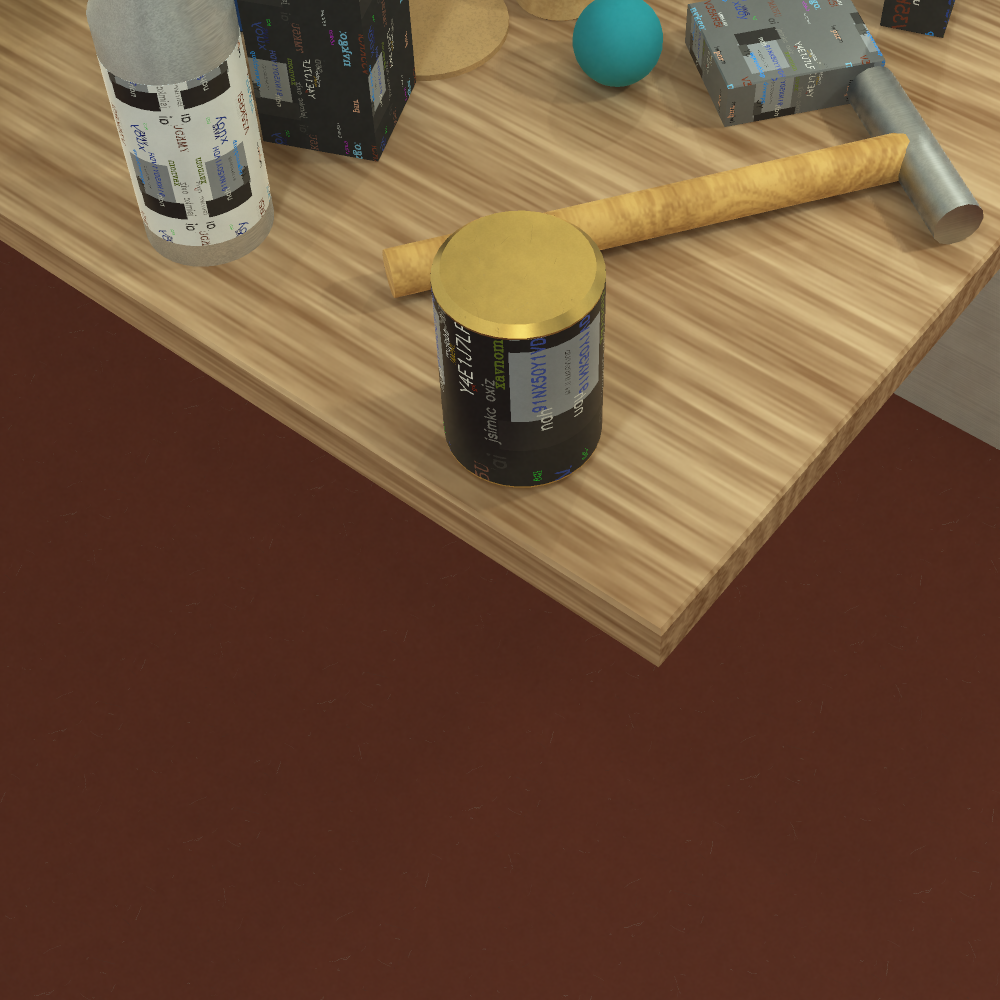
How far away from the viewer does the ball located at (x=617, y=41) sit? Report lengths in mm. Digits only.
907
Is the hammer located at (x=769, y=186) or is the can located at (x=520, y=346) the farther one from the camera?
hammer
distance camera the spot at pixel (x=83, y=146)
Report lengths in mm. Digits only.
929
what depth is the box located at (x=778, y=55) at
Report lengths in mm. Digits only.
914
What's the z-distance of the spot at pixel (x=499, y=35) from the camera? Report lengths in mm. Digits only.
968
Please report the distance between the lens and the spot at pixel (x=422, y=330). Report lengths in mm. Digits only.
842
